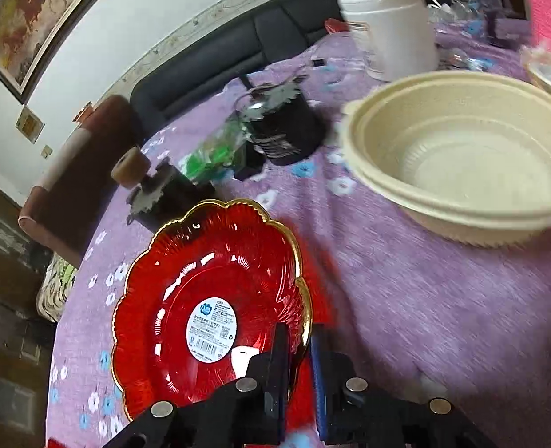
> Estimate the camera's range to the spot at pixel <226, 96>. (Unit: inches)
Approx. 16.9 inches
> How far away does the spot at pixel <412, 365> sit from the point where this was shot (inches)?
Approx. 3.9 inches
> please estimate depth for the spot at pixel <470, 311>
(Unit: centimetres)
Approx. 9.7 centimetres
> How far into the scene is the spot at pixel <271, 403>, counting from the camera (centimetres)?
Approx. 6.6 centimetres
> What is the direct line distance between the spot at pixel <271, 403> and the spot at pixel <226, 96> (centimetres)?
Approx. 46.3 centimetres
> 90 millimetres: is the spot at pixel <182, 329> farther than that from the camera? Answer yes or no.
Yes
